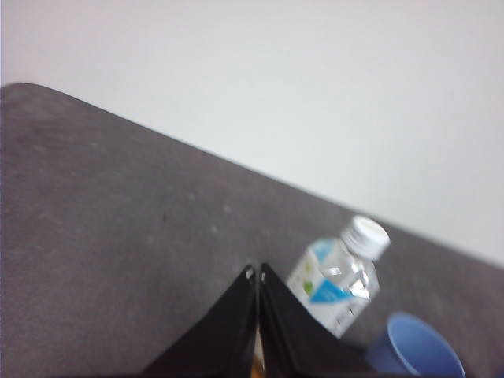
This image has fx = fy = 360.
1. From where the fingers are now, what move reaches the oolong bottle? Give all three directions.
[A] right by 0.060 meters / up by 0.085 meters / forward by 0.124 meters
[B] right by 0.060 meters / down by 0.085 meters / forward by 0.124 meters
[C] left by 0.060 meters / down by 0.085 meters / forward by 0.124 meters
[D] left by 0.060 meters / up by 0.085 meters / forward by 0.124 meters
[B] right by 0.060 meters / down by 0.085 meters / forward by 0.124 meters
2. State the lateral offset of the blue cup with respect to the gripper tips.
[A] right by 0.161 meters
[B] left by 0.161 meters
[A] right by 0.161 meters
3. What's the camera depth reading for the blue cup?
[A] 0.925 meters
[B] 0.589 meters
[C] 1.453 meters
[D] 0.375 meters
[D] 0.375 meters
